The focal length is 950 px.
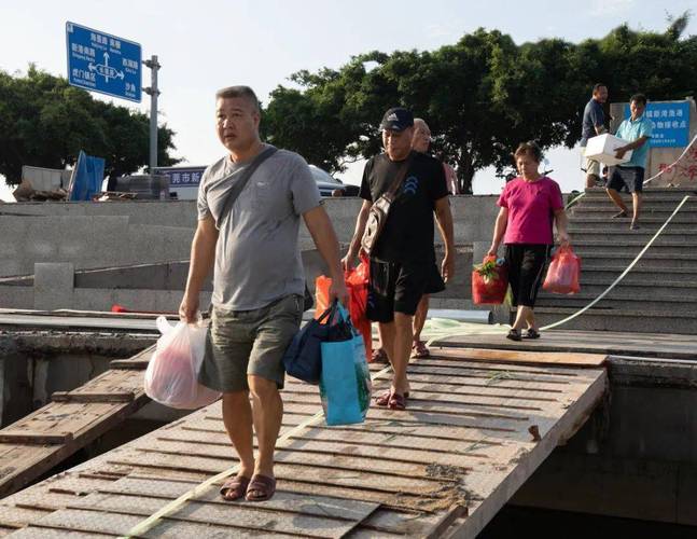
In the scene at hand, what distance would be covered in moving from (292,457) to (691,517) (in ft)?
12.7

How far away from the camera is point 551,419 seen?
5.20 meters

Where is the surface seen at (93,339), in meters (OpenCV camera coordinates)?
(-2.20, 0.60, 8.21)

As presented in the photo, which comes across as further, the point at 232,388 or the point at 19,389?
the point at 19,389

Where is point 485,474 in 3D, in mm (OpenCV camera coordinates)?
(639, 958, 4445)

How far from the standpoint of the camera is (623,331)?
9602 millimetres

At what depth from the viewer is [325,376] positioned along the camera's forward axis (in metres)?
4.25

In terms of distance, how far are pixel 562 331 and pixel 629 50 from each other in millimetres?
27742

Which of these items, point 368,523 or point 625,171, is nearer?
point 368,523

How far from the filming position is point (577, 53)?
1353 inches

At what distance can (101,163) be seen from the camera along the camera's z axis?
93.0 ft

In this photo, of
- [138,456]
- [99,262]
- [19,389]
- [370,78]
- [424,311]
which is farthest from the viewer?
[370,78]

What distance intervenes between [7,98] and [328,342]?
45469 mm

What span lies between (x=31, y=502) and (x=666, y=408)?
13.9 ft

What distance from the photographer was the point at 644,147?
461 inches

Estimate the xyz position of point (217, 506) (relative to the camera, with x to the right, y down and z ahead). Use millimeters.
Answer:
(-571, 1028, 4141)

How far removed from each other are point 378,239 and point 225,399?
6.04ft

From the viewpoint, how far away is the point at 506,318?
10.2 metres

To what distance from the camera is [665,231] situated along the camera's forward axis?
1160 centimetres

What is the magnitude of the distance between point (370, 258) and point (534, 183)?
6.82ft

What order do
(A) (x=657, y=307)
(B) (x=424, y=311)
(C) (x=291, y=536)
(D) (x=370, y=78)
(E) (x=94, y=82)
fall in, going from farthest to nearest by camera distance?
(D) (x=370, y=78)
(E) (x=94, y=82)
(A) (x=657, y=307)
(B) (x=424, y=311)
(C) (x=291, y=536)

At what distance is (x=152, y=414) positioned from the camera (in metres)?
7.98

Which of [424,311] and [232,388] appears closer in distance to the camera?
[232,388]
